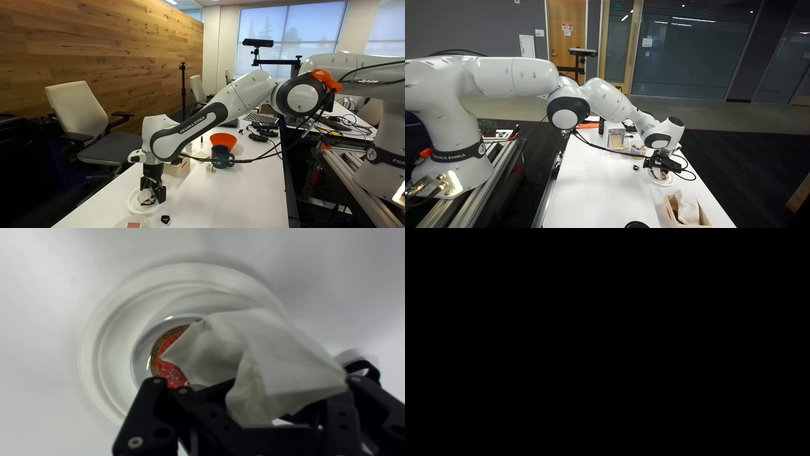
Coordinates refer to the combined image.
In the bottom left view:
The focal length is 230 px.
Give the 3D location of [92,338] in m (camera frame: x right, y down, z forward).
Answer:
(-0.075, -0.003, 0.157)

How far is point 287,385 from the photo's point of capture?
11.5cm

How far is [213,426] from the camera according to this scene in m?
0.084

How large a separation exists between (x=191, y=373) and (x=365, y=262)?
133mm

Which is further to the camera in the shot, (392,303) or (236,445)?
(392,303)

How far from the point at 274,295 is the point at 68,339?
14.3 cm

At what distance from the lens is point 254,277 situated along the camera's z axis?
14.8 centimetres

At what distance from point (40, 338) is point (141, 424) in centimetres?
11.2

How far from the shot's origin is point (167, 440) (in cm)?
8.4

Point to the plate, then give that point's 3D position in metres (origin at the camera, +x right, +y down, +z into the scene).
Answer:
(90,354), at (-0.080, 0.008, 0.163)

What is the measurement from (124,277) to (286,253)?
0.100m

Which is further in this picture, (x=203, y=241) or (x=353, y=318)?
(x=353, y=318)

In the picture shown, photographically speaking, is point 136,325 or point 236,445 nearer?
point 236,445

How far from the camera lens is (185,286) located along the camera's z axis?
0.146m

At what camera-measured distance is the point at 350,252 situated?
0.145m

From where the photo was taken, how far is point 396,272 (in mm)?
153

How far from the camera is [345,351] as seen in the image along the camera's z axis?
0.180 metres

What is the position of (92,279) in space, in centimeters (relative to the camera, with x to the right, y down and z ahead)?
(-6.7, -3.9, 14.0)
